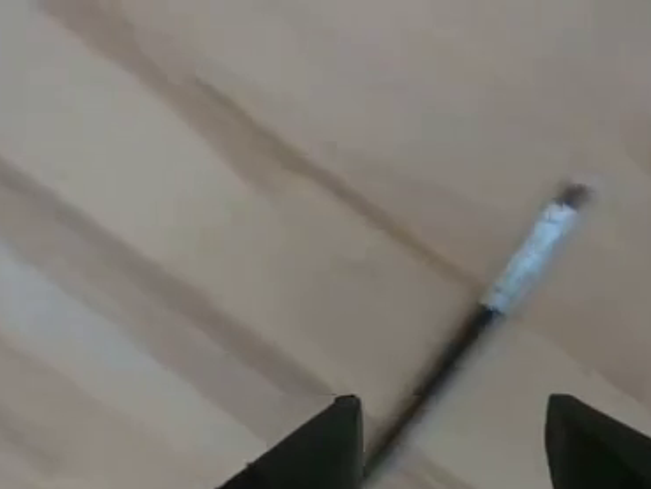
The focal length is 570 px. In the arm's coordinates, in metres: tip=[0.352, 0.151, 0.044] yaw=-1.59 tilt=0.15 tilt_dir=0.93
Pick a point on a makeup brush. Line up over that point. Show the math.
Makeup brush: pixel (482, 327)
Where the gripper would land: (456, 343)
Offset right in the picture ~ 0.007 m
Offset up in the picture ~ 0.004 m
Picture right, in the arm's axes = (cos(yaw), sin(yaw)) = (cos(-1.59), sin(-1.59)) = (-0.019, -1.000)
Picture up, in the arm's axes = (-sin(yaw), cos(yaw)) = (1.000, -0.019)
Move = offset right * picture right + offset up * picture up = 0.007 * (-0.019, -1.000) + 0.004 * (1.000, -0.019) = (0.004, -0.007) m
Target = tip + move = (0.352, 0.151) + (0.004, -0.007) = (0.356, 0.144) m
Distance to move = sqrt(0.004**2 + (-0.007)**2) = 0.008 m
Lined up before moving (within 0.02 m)? 0.008 < 0.02, so yes
